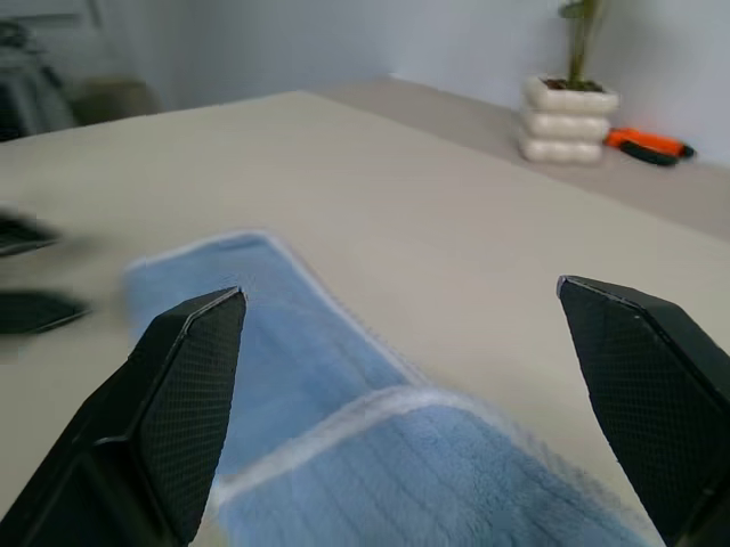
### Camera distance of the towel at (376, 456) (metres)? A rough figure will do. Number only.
0.19

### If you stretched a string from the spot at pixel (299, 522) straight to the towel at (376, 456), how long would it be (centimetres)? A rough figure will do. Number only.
4

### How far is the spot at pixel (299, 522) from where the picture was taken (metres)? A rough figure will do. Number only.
0.17

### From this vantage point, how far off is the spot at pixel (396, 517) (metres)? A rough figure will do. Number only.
0.17

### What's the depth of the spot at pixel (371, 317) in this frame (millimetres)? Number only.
280

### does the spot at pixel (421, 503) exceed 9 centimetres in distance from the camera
Yes

